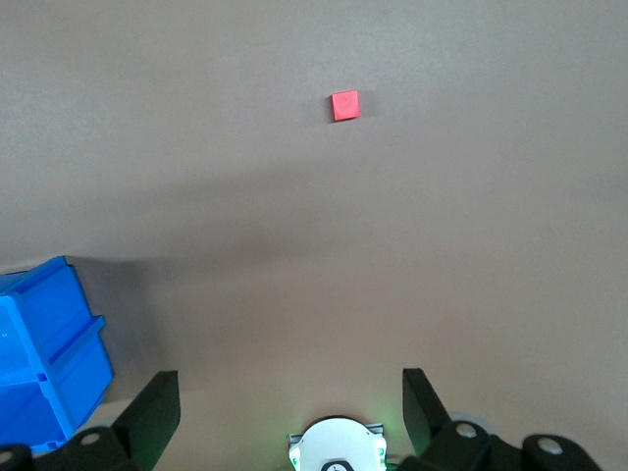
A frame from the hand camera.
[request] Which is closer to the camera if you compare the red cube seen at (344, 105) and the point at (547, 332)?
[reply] the red cube seen at (344, 105)
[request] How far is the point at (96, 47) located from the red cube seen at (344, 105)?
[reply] 35.3 centimetres
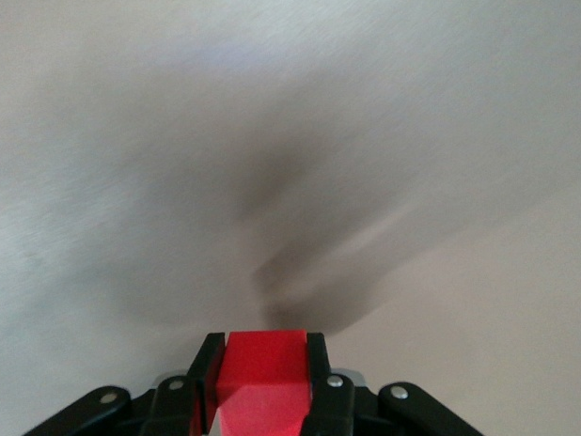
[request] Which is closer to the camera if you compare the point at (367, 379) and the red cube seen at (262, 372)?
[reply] the red cube seen at (262, 372)
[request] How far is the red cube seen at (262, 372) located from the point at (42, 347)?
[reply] 12.7 centimetres
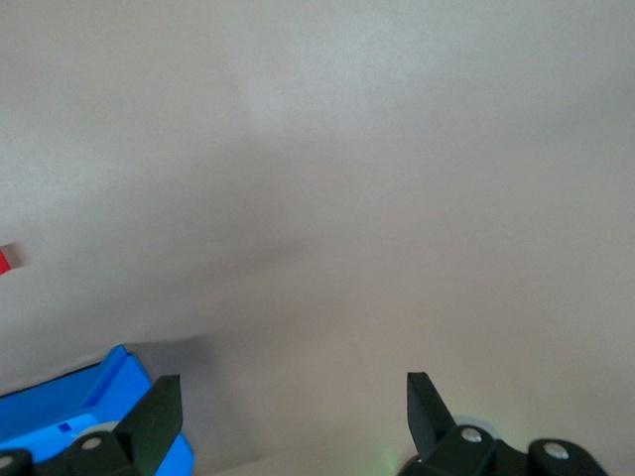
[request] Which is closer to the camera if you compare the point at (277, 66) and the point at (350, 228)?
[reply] the point at (277, 66)
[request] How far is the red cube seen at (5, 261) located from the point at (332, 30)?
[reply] 53.3 centimetres
